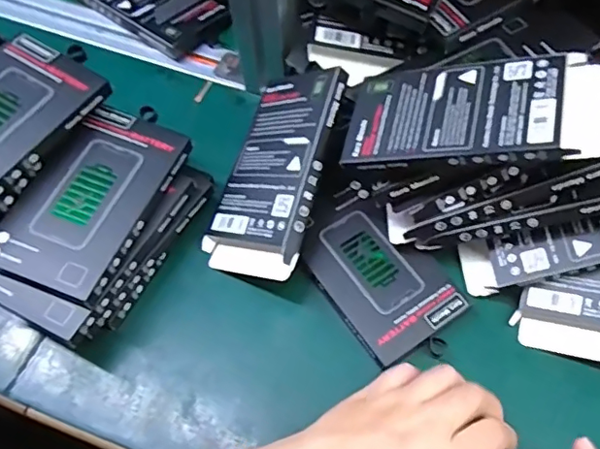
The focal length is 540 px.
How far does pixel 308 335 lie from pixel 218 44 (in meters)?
0.290

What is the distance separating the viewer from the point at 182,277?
394 millimetres

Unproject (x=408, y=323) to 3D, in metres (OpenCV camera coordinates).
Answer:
(0.073, 0.067, 0.356)

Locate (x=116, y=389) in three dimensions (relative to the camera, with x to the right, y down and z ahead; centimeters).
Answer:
(-11.9, 10.8, 35.5)

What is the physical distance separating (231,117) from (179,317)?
18.4 cm

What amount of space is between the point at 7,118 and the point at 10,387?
0.570ft

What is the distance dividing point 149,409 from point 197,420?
0.032 meters

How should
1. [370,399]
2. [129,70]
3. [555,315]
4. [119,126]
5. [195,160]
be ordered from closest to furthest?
[370,399], [555,315], [119,126], [195,160], [129,70]

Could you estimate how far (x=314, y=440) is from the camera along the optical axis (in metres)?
0.282

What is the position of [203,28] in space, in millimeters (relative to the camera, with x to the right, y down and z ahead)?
(-85, -174, 506)

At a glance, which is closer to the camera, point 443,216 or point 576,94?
point 576,94

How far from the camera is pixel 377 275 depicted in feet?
1.232

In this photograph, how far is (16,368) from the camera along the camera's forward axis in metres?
0.368

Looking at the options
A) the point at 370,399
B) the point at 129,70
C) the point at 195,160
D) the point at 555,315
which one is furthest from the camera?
the point at 129,70

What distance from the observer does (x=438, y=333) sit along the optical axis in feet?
1.160

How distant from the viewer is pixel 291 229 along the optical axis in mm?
356

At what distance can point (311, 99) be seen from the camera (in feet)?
1.270

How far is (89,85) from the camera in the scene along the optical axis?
0.374 m

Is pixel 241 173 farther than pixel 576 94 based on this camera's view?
Yes

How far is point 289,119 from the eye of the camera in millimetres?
395

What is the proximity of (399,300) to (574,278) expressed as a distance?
0.388ft

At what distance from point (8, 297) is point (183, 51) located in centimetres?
26.2
